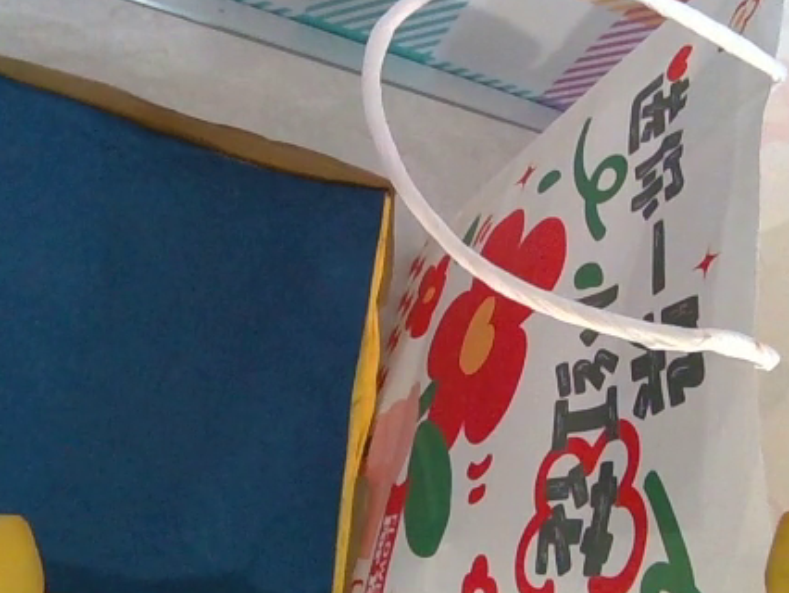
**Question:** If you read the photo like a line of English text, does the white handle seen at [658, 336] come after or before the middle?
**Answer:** after

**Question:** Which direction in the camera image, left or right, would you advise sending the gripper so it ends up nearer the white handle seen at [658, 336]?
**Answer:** right

